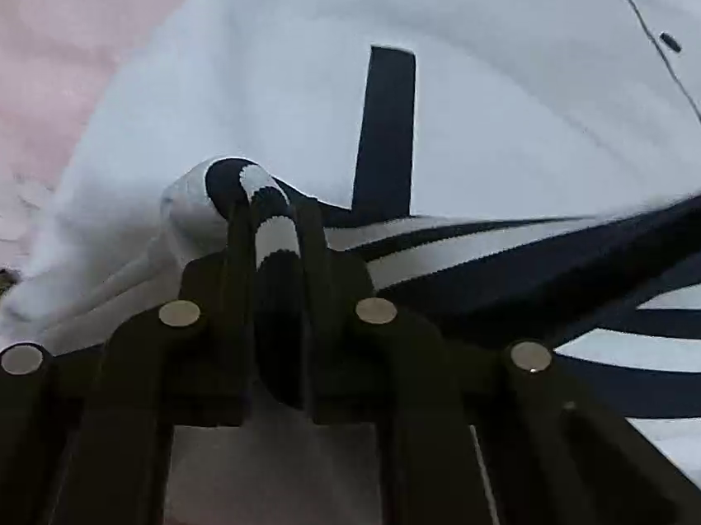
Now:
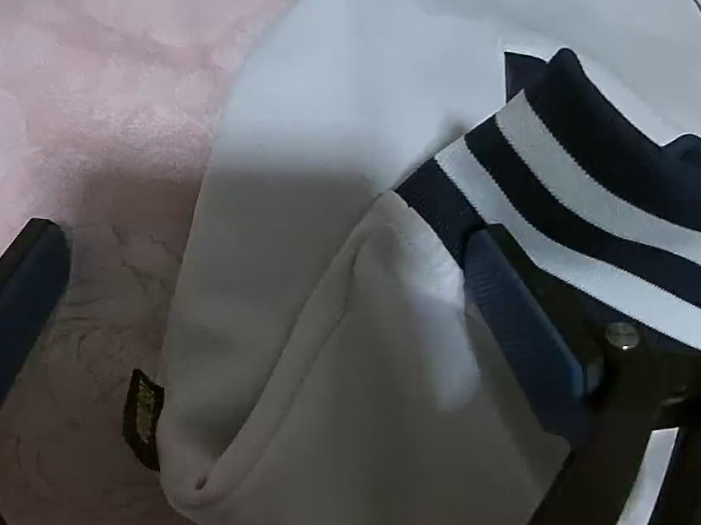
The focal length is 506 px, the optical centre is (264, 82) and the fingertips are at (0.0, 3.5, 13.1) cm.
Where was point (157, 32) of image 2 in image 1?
[76, 37]
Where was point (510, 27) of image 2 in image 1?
[388, 25]
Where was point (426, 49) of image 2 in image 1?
[303, 49]
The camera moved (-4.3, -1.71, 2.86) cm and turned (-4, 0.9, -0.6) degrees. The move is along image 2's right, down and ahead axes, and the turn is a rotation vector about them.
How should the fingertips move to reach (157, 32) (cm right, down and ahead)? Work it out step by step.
Match in image 1: (76, 37)
Lens distortion: too large to triangulate
Depth ~ 15.4 cm
Right of the camera = (x - centre x) * depth / focal length = (157 - 264) * 15.4 / 506 = -3.3 cm
Down from the camera = (y - centre y) * depth / focal length = (32 - 82) * 15.4 / 506 = -1.5 cm
From the fingertips = (right, down, depth) - fingertips = (-3.3, -1.5, 15.4) - (0.0, 3.5, 13.1) = (-3.3, -5.0, 2.3) cm
Is that point where the fingertips would close? no
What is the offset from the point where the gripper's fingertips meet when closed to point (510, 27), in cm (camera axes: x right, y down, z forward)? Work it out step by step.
Match in image 1: (388, 25)
Lens distortion: too large to triangulate
Depth ~ 17.0 cm
Right of the camera ~ 9.0 cm
Down from the camera ~ -2.0 cm
From the fingertips = (right, down, depth) - fingertips = (9.0, -2.0, 17.0) - (0.0, 3.5, 13.1) = (9.0, -5.5, 3.9) cm
Is that point where the fingertips would close? no
